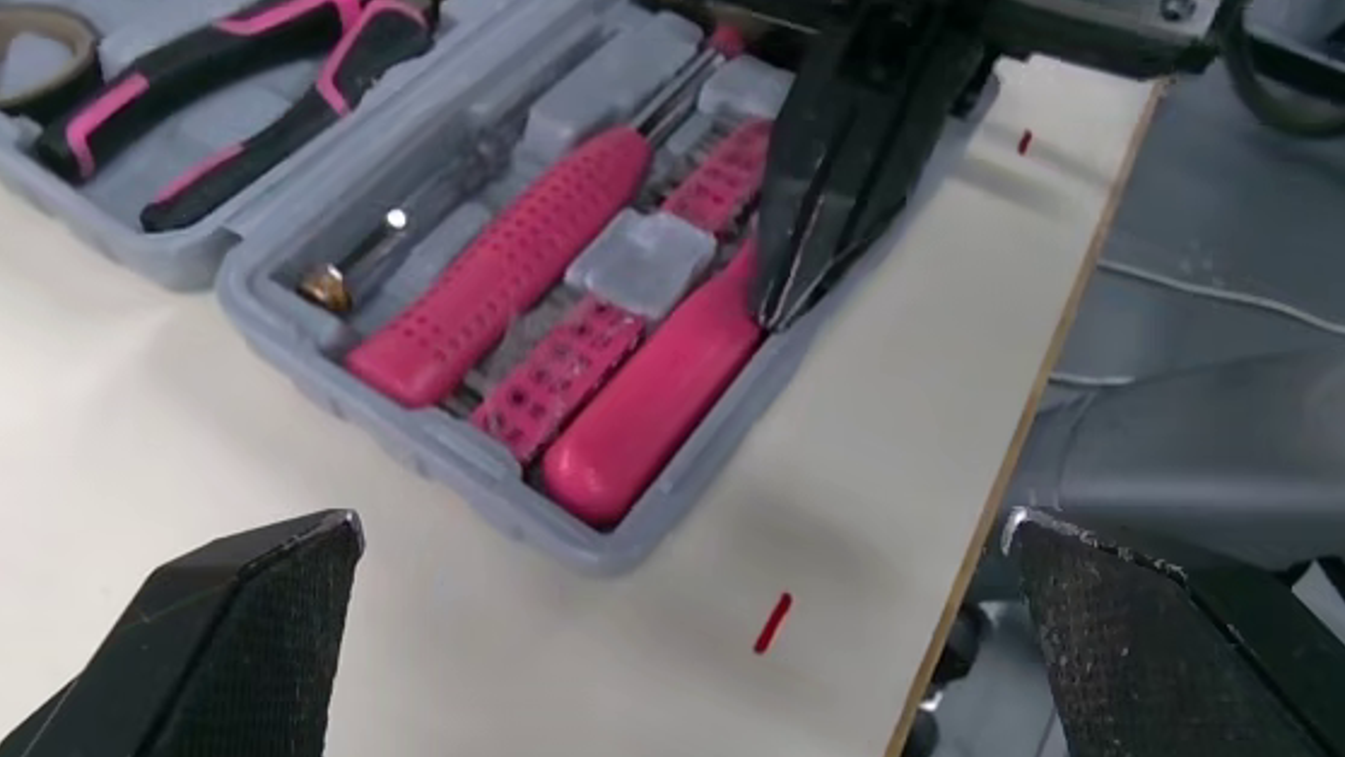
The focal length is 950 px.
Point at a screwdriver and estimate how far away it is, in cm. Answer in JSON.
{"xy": [418, 360], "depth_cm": 21.0}
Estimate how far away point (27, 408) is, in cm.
21.4
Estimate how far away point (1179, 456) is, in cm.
38.0
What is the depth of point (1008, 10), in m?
0.201
